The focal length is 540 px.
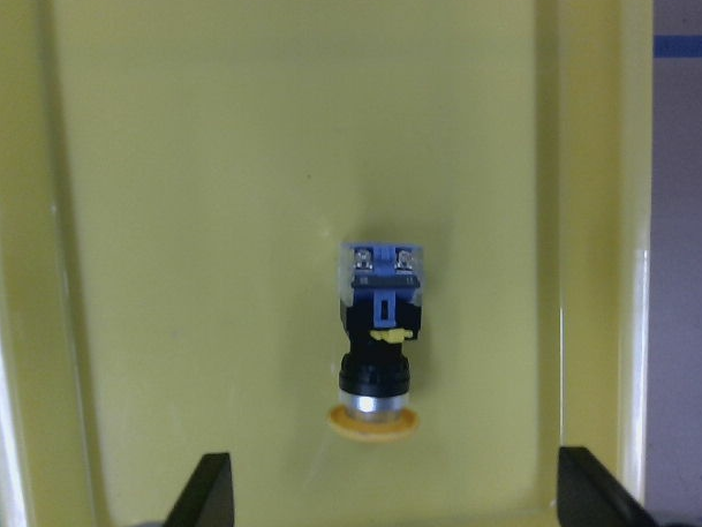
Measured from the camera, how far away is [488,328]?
0.24 meters

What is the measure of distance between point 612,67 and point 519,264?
0.286 feet

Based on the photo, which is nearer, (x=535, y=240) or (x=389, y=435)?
(x=389, y=435)

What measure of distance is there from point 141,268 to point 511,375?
17.0 centimetres

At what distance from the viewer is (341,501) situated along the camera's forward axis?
0.799 feet

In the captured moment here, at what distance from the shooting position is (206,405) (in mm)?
232

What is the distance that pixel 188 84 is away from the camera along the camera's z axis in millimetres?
218

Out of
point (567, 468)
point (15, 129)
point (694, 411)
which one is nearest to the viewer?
point (567, 468)

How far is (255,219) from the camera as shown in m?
0.23

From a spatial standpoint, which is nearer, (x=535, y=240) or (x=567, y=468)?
(x=567, y=468)

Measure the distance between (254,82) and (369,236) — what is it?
0.262ft

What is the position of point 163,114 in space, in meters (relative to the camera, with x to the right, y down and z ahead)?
(-0.076, -0.060, 0.219)

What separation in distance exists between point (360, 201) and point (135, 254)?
9.6cm

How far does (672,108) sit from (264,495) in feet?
0.83

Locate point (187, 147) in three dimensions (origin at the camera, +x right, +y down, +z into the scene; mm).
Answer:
(-67, -48, 221)

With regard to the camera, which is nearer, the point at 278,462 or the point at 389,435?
the point at 389,435

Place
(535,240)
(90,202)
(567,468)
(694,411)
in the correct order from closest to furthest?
(567,468)
(90,202)
(535,240)
(694,411)

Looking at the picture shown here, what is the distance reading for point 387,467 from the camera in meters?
0.24

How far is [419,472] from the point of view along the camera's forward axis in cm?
24.6

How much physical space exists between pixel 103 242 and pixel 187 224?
0.04m

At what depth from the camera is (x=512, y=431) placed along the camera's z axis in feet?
0.82

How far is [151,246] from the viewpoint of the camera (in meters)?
0.22

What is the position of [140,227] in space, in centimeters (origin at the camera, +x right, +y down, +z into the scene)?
(-8.7, -1.5, 22.2)
